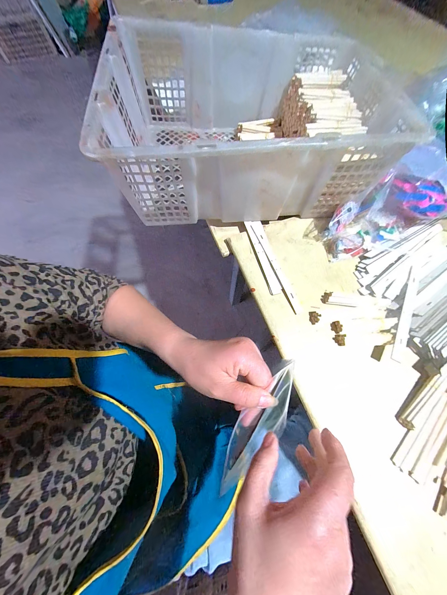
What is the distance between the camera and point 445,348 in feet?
1.06

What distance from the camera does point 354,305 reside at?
366 mm

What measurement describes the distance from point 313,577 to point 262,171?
420mm

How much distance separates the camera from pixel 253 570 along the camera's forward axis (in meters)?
0.15

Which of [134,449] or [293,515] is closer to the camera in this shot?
[293,515]

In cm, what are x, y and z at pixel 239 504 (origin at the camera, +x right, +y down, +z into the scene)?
(1.3, 17.1, 17.7)

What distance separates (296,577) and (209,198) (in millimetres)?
445

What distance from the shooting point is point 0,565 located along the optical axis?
128 mm

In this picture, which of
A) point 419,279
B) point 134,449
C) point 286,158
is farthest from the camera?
point 419,279

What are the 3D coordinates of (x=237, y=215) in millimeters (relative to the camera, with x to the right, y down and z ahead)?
(29, -166, 435)

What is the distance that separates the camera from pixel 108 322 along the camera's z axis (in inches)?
12.46

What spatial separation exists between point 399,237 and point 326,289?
19.0cm

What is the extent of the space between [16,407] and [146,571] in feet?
1.09

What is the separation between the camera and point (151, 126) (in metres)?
0.52

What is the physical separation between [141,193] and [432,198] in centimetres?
50.1

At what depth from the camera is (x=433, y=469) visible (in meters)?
0.28

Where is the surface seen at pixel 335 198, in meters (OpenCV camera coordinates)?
(0.207, -0.184, 0.397)

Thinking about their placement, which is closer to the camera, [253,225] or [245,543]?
[245,543]

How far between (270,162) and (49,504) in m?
0.43

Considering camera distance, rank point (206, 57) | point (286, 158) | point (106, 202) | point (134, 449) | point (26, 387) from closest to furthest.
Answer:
point (26, 387) < point (134, 449) < point (286, 158) < point (206, 57) < point (106, 202)

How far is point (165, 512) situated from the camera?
30.4cm

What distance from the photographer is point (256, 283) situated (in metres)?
0.39

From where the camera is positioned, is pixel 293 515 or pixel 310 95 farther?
pixel 310 95
